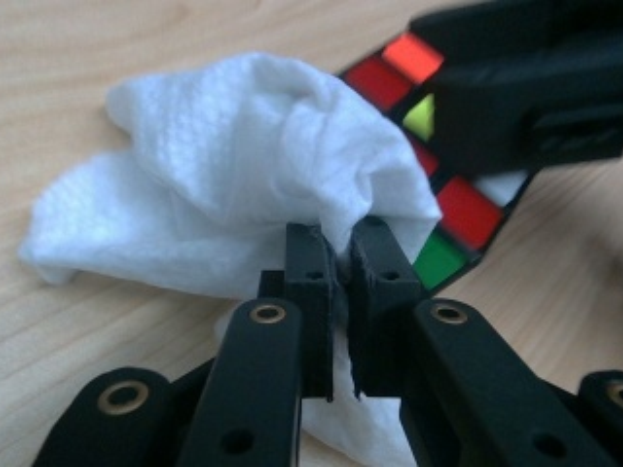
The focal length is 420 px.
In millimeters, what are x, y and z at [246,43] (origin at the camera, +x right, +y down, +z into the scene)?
(-30, -88, 193)

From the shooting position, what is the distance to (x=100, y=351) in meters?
0.110

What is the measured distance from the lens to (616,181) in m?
0.229

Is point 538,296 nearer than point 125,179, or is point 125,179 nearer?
point 125,179

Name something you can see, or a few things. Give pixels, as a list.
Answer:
- white tissue (242, 166)

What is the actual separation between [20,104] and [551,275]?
0.697 ft

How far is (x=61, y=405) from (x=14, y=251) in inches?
1.79

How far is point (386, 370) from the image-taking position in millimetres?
74

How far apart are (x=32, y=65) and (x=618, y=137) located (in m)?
0.182

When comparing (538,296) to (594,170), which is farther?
(594,170)

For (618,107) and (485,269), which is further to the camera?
(485,269)

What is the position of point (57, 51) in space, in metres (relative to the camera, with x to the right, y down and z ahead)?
(-0.097, -0.070, 0.157)

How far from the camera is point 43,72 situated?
15.0 cm

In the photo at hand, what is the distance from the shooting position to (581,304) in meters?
0.175

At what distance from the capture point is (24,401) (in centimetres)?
9.9

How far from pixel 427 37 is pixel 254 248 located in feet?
0.254

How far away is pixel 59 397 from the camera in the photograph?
0.102 m

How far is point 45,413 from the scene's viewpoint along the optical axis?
99 mm
